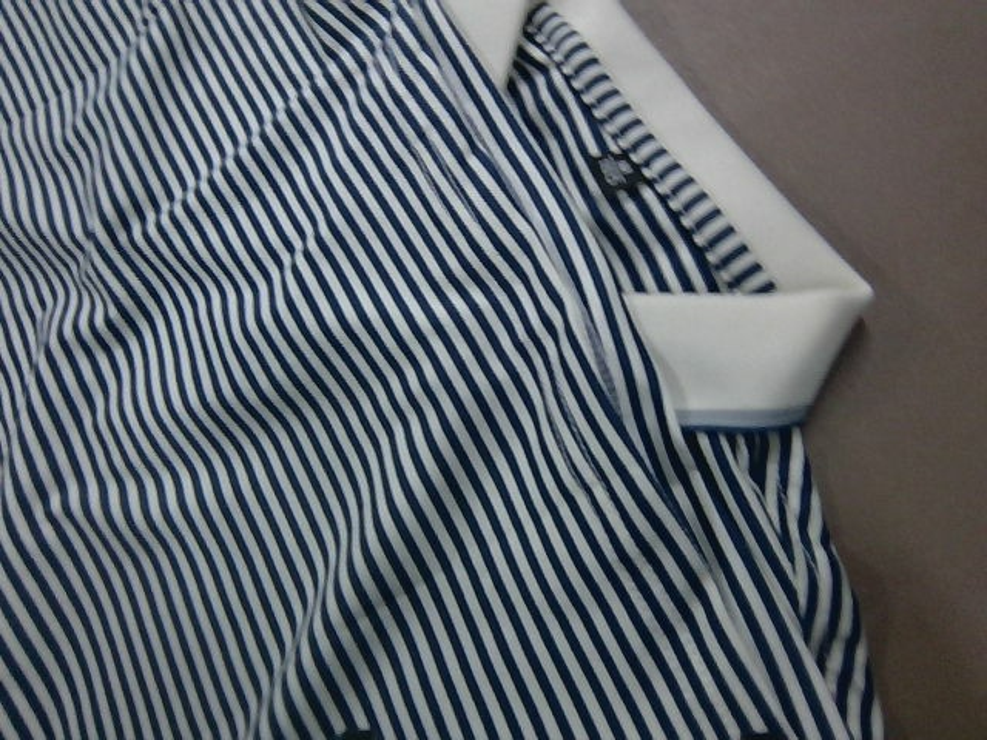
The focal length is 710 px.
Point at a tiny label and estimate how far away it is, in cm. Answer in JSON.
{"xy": [614, 173], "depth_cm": 22.2}
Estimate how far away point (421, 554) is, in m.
0.209
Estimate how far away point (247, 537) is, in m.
0.229
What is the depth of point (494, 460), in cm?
21.3
